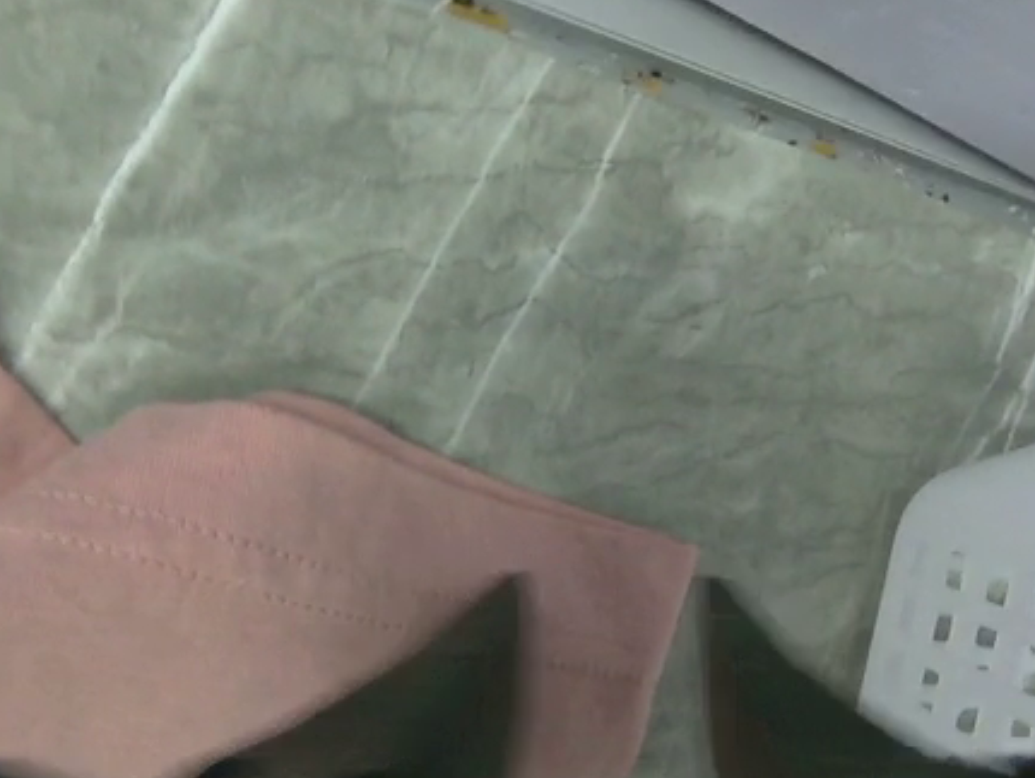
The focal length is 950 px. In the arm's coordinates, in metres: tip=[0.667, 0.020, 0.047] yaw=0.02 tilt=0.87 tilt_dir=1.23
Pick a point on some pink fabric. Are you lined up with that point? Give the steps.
Pink fabric: at (102, 613)
Where the gripper would land if it went straight down: (567, 577)
Gap right in the image ~ -0.072 m
Gap up in the image ~ 0.001 m
Image right, in the arm's axes = (cos(yaw), sin(yaw)) = (cos(0.02), sin(0.02)) = (1.000, 0.020)
Image up, in the arm's axes = (-sin(yaw), cos(yaw)) = (-0.020, 1.000)
Move = gap right * image right + gap up * image up = -0.072 * (1.000, 0.020) + 0.001 * (-0.020, 1.000) = (-0.072, 0.000) m
Goal = tip + move = (0.667, 0.020) + (-0.072, 0.000) = (0.595, 0.020) m
Distance to move = sqrt((-0.072)**2 + 0.000**2) = 0.072 m
Lined up (within 0.02 m)? 0.072 >= 0.02, so no
